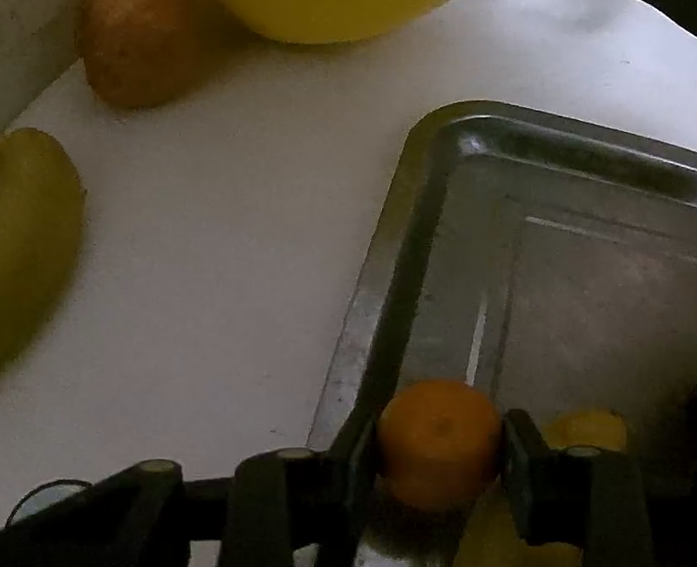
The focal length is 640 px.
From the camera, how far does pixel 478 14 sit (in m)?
0.34

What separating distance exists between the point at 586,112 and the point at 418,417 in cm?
21.7

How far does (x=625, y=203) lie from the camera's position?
254mm

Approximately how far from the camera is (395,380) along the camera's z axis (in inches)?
8.01

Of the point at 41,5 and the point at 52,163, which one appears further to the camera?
the point at 41,5

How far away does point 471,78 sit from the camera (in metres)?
0.30

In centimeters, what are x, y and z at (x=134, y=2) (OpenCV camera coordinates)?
(-9.3, -11.6, 23.7)

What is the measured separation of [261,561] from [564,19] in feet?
1.19

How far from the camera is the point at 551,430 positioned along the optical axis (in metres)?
0.18

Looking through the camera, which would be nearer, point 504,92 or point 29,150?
point 29,150

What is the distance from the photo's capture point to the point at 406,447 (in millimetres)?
138

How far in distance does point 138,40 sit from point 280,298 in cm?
12.7

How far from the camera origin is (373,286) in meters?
0.21

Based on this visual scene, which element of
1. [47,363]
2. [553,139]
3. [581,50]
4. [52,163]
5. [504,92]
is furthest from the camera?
[581,50]

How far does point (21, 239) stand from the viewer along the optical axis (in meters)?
0.20

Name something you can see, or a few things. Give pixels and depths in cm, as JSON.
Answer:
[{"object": "metal tray", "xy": [612, 186], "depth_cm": 25.9}, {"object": "white table cover", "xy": [229, 229], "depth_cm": 23.7}]

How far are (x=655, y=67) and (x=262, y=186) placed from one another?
0.790ft

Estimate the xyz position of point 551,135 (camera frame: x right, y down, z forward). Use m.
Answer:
(0.087, -0.065, 0.260)
